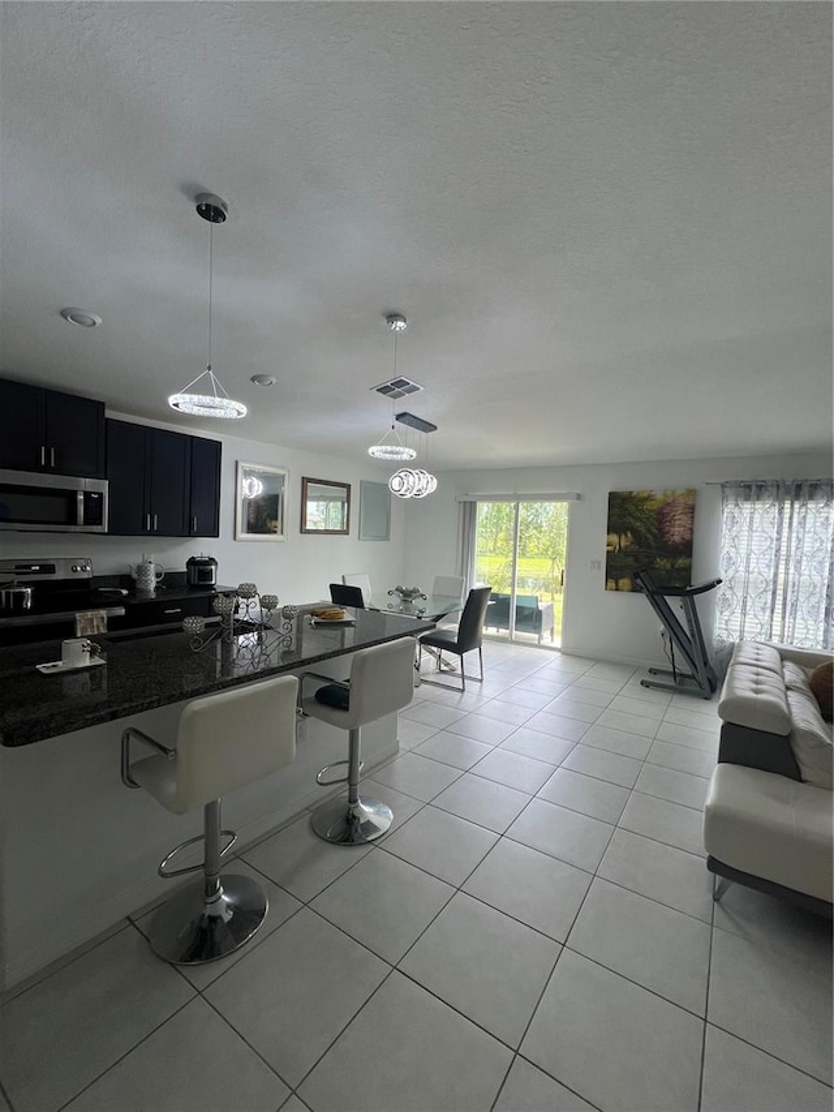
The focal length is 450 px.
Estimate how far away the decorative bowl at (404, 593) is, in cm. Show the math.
Opposite edges: (387, 592), (425, 595)
True size ≈ 39.7 cm
Apparent size = √((425 - 387)² + (595 - 592)²) = 38 px
Distance from the camera = focal length · true size / apparent size = 450 · 39.7 / 38 = 470.1 cm
